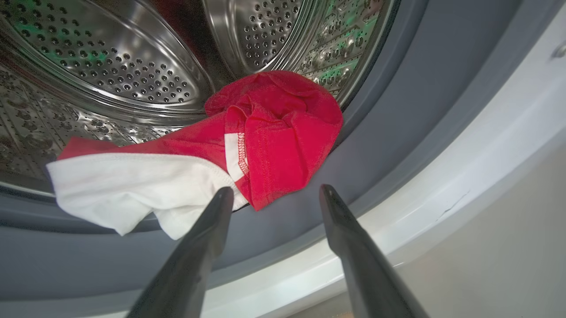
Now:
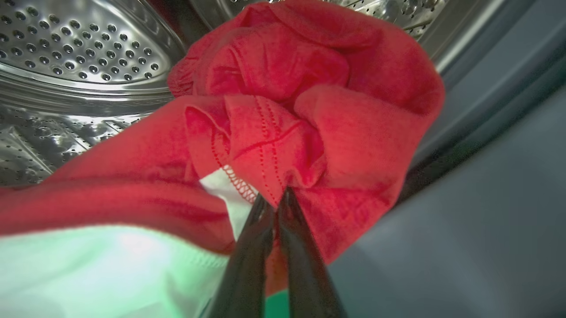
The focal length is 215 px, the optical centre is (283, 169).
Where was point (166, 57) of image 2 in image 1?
[196, 88]
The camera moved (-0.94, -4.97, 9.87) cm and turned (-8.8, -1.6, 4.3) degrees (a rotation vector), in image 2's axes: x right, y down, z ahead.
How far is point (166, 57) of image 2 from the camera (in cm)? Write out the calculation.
Match in image 1: (196, 88)
Lens distortion: small
With the camera's turn undone = (196, 88) rotated by (8.8, 1.6, -4.3) degrees = (190, 56)
Disparity in x = 190 − 166 = 24 px
Pixels from centre = 190 − 283 = -93 px
Depth = (focal length × move right − pixels from centre × move ahead) / disparity = (215 × (-0.94) − (-93) × 9.87) / 24 = (-202.1 − (-917.91)) / 24 = 715.81 / 24 = 29.8 cm
